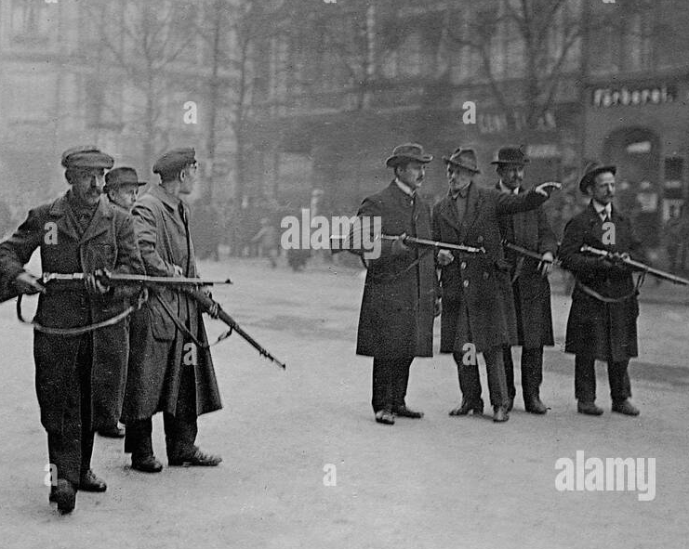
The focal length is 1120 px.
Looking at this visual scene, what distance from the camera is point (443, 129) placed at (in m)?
9.25

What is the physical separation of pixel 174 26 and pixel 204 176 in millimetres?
1387

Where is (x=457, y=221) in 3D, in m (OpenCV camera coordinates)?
(0.68, -0.32, 6.72)

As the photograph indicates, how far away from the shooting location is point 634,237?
7000mm

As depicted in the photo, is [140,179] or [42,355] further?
[140,179]

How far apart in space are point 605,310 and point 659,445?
3.67ft

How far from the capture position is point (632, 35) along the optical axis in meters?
11.0

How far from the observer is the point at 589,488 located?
16.5ft

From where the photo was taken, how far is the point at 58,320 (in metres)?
4.49

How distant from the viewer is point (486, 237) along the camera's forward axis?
671 cm

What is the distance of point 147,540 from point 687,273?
32.1ft

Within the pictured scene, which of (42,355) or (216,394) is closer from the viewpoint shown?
(42,355)

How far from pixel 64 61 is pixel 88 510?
295cm

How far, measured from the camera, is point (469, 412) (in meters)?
6.77

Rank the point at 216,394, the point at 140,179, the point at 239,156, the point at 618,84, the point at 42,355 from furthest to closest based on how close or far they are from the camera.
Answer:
the point at 618,84
the point at 239,156
the point at 140,179
the point at 216,394
the point at 42,355

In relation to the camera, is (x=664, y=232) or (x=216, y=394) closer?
(x=216, y=394)

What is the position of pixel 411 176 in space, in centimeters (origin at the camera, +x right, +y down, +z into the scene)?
(38, -57, 647)

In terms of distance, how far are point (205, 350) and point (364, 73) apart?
4.40 meters

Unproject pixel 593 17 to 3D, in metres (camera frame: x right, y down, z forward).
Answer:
(2.37, -2.45, 10.75)

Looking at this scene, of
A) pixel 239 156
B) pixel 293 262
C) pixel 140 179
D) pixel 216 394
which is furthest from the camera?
pixel 293 262

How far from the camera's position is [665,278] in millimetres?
7456

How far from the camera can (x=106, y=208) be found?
4.56 metres

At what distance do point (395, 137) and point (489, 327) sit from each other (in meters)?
2.93
